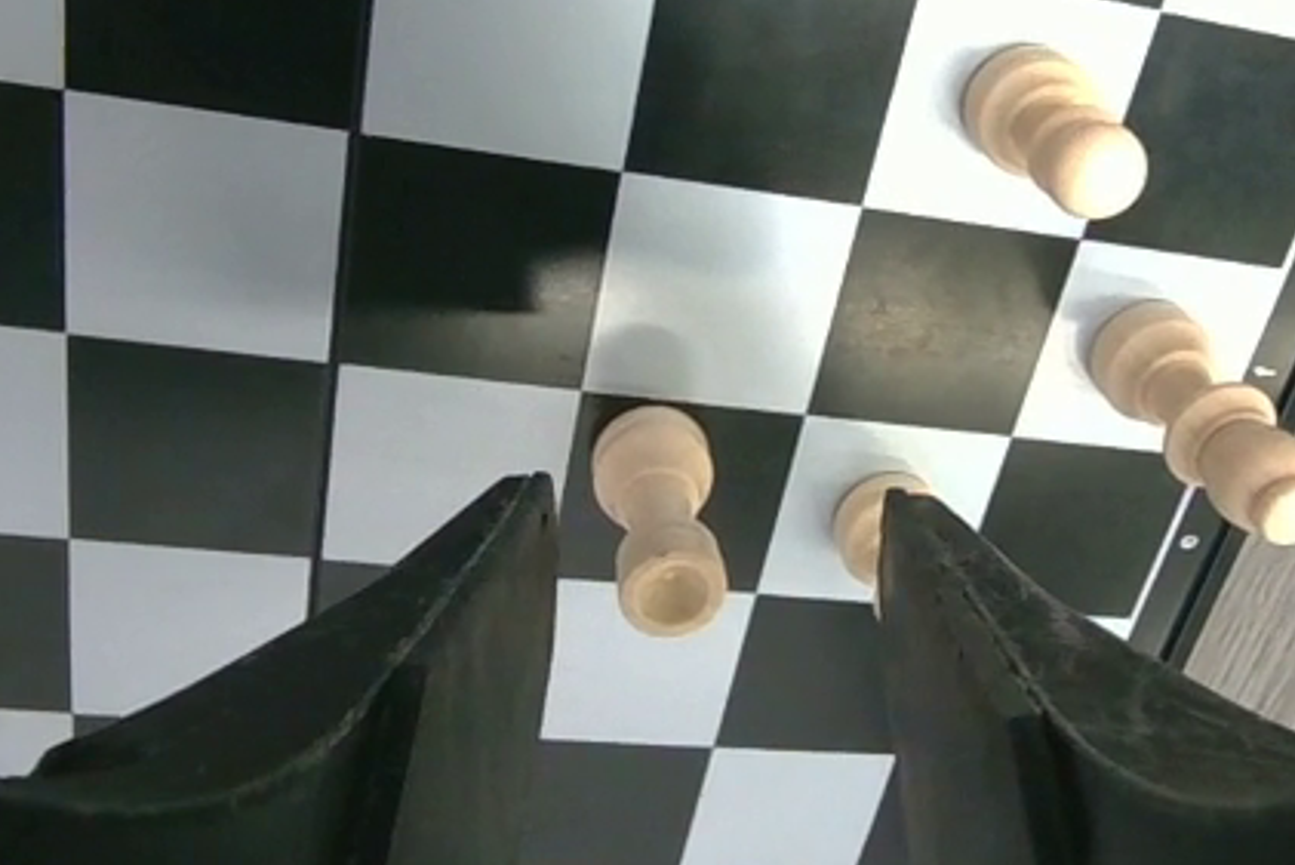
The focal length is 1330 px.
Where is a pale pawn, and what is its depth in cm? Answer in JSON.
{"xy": [1238, 457], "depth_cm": 15.9}
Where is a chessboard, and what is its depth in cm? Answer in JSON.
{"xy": [330, 1], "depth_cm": 15.1}
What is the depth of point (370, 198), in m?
0.163
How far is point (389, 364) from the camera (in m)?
0.174
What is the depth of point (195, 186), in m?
0.159
